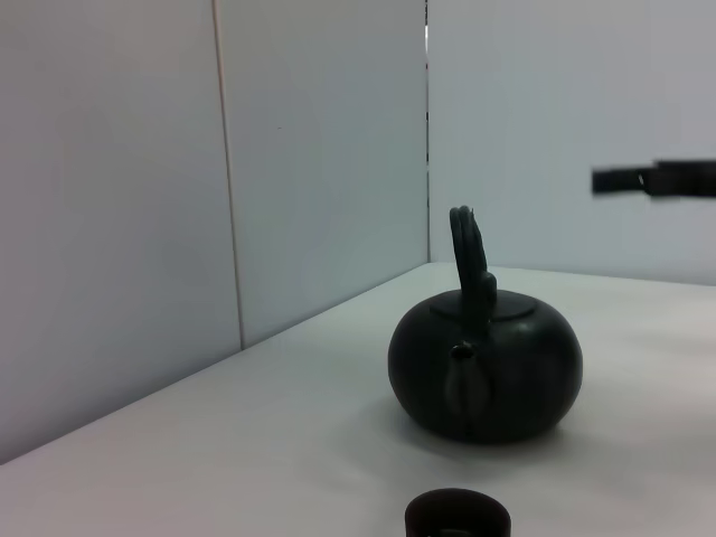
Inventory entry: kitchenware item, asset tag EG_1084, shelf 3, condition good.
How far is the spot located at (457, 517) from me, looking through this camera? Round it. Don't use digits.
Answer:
Thirty-six centimetres.
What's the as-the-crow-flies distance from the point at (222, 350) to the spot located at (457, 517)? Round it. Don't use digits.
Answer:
Thirty-four centimetres.
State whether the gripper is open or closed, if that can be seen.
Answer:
Can't tell from this view
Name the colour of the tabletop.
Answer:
The tabletop is white.
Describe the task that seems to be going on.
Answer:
A robot seems to be approaching or handling a teapot on a table.
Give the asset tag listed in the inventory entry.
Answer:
EG_1084
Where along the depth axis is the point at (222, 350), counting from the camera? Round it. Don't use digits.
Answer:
Sixty-five centimetres.
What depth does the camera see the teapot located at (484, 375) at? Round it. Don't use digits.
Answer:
Forty-three centimetres.
